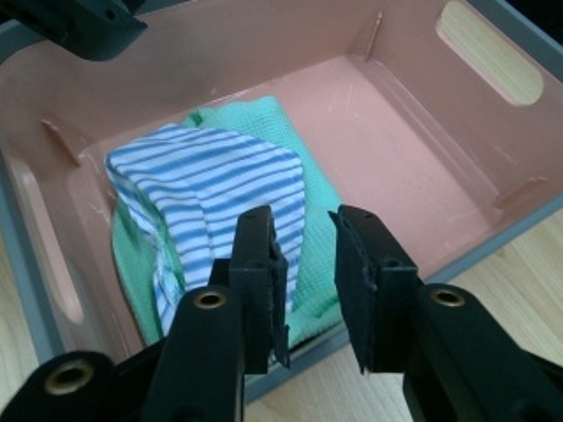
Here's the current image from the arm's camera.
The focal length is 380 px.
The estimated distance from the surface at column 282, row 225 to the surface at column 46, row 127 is 14.1cm.
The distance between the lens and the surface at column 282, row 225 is 20.6cm.
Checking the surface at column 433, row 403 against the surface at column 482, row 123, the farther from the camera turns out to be the surface at column 482, row 123.
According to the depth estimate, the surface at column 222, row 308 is 6.8cm from the camera.
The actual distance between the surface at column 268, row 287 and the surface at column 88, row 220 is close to 18.2cm.
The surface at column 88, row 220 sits 22.0cm from the camera.
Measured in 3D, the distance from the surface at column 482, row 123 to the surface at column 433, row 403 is 22.7cm.
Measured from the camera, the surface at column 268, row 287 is 7.6cm away.
